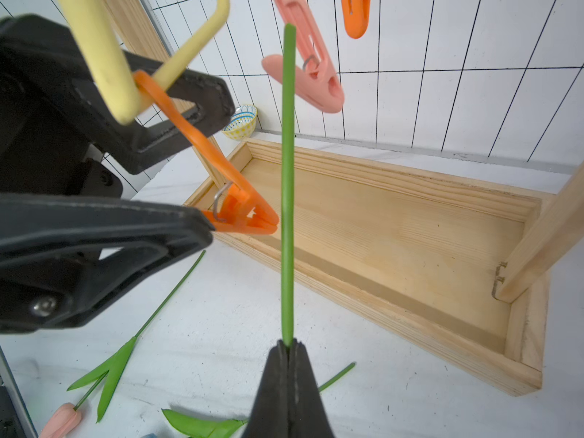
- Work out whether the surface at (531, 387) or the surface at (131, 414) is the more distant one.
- The surface at (131, 414)
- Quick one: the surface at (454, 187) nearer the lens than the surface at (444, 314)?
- No
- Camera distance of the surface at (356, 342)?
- 33.0 cm
